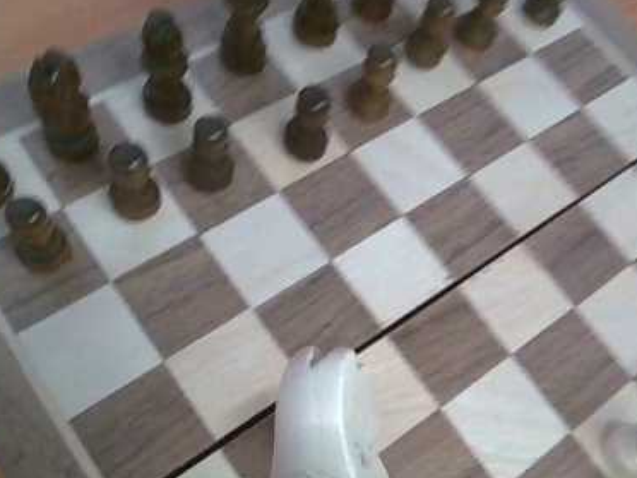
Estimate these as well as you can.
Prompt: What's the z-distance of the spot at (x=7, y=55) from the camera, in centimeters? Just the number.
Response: 26.2

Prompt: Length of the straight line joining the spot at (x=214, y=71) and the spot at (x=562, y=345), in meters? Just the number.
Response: 0.152

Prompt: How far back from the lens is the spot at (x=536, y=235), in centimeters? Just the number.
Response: 23.3

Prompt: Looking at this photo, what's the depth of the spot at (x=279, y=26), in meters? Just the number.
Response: 0.257

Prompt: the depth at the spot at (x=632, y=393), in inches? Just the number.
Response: 8.4

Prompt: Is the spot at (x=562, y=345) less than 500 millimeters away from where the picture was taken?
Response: yes

